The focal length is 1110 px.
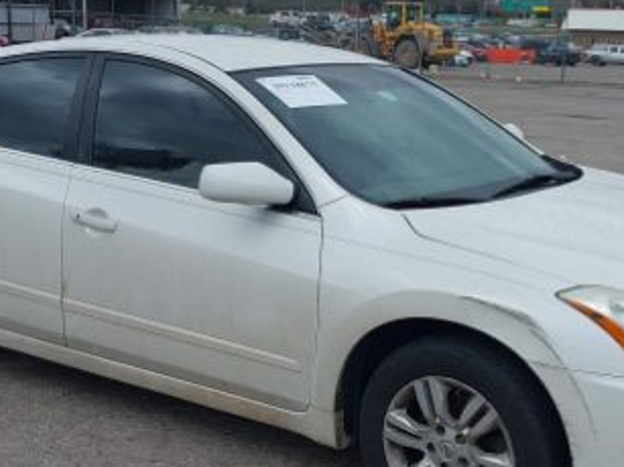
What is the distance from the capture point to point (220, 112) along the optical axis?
4.22 metres

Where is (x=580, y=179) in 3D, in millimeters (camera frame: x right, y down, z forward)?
(1126, -226, 4634)

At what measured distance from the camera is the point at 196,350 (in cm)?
408

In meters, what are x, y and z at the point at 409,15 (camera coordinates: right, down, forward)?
(3.97, -8.87, 45.28)

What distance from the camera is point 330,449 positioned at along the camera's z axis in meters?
4.32

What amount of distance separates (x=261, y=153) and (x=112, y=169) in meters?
0.72

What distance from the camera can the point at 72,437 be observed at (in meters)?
4.46

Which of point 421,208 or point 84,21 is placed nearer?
point 421,208

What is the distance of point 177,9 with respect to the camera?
71462 mm

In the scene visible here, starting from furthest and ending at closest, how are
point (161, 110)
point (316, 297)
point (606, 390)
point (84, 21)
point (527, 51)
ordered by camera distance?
point (527, 51), point (84, 21), point (161, 110), point (316, 297), point (606, 390)

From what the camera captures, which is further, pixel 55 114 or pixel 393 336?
pixel 55 114

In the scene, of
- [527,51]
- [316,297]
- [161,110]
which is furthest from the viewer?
[527,51]

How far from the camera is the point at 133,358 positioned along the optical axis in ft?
14.2

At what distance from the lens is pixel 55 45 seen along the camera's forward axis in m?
4.94

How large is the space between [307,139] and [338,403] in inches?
38.1

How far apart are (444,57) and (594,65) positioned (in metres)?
21.9

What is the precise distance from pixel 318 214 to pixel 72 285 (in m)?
1.20

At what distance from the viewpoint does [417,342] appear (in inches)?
138

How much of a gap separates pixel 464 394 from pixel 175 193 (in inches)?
55.3

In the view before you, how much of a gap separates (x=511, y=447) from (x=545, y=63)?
187ft

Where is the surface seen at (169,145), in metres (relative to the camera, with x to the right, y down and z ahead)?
(-0.55, -0.34, 4.33)

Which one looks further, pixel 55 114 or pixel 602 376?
pixel 55 114

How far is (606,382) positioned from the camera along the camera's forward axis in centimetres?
312
